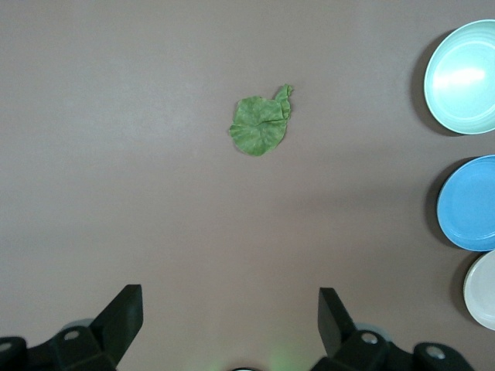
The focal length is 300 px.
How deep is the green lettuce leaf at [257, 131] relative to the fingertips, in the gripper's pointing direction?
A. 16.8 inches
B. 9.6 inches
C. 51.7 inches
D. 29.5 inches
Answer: A.
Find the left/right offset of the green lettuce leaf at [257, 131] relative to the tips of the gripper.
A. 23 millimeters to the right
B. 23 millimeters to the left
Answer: A.
